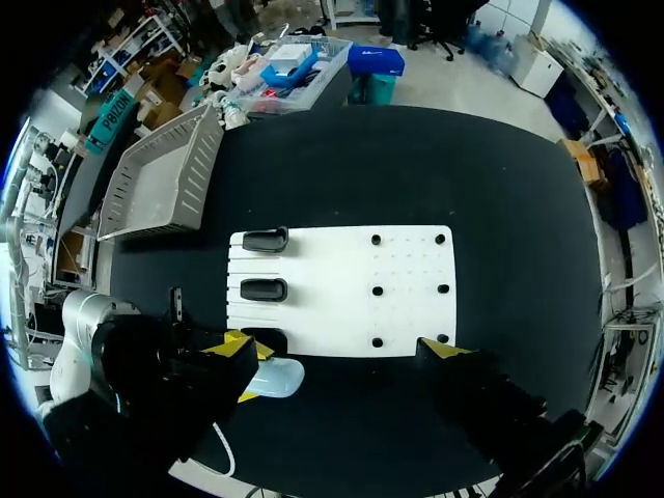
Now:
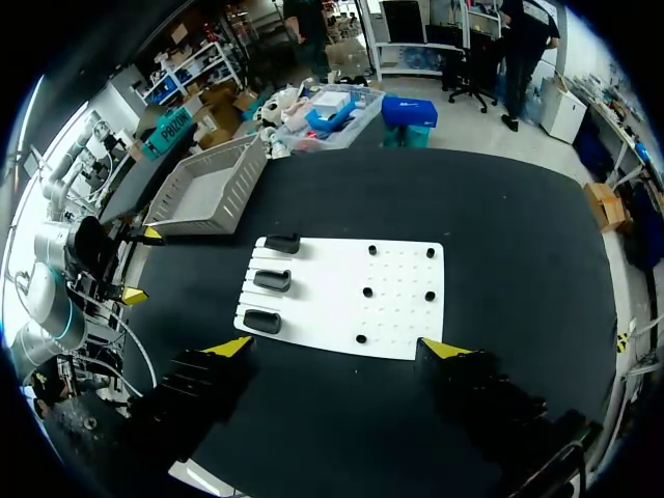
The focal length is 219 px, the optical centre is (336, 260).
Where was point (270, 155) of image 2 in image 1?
[223, 121]
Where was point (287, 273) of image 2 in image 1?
[280, 281]
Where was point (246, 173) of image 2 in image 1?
[201, 154]
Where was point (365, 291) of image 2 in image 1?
[375, 290]
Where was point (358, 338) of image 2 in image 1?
[374, 342]
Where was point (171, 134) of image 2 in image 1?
[113, 121]
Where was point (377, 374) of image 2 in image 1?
[395, 371]
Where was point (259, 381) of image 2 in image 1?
hidden
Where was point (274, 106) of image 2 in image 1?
[222, 67]
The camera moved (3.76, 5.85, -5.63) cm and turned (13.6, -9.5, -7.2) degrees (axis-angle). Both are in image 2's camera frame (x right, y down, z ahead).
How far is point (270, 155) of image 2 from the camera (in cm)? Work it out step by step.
Match in image 1: (223, 121)
Lens distortion: too large to triangulate
Depth ≈ 80.9 cm
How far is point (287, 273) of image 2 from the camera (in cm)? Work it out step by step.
Match in image 1: (280, 281)
Lens distortion: small
With the camera's turn undone = (280, 281) rotated by (-13.6, 9.5, 7.2) degrees = (310, 329)
Parallax in y = 329 − 273 = 56 px
Pixels from centre = 329 − 260 = 69 px
Depth = (focal length × move down − pixels from centre × move ahead) / parallax = (219 × 5.85 − 69 × (-5.63)) / 56 = (1281.15 − (-388.47)) / 56 = 1669.62 / 56 = 29.8 cm
